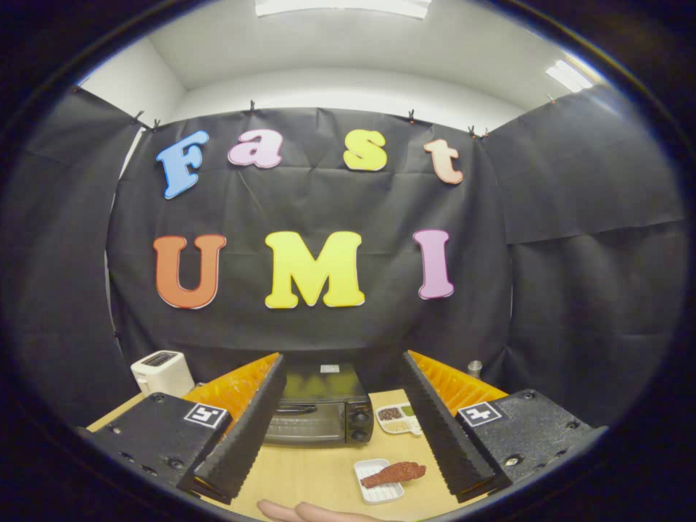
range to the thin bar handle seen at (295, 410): 34 centimeters
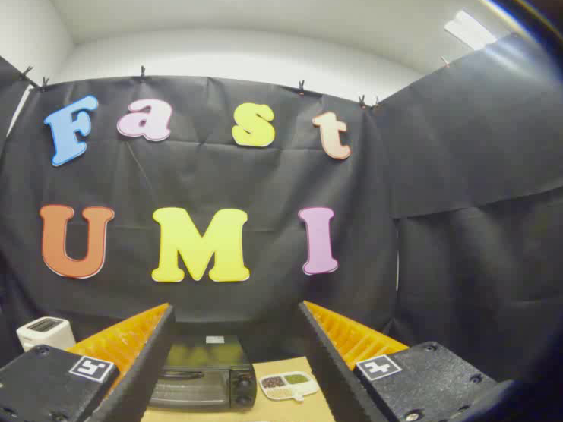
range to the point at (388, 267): 104 centimeters
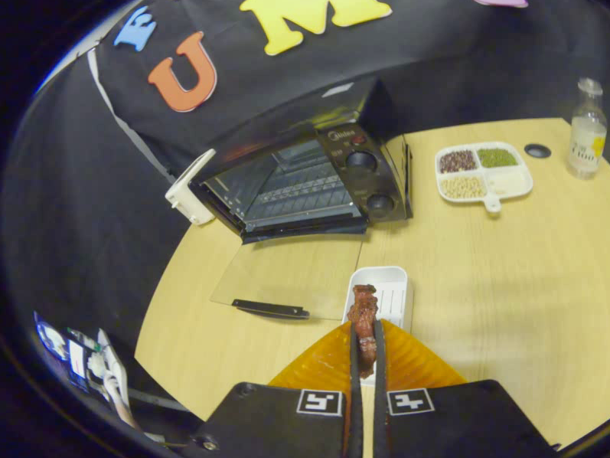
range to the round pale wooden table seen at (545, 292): 17 centimeters
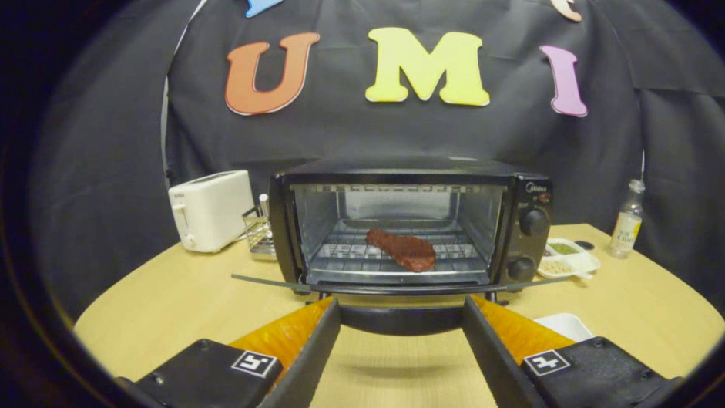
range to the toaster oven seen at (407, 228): 50 centimeters
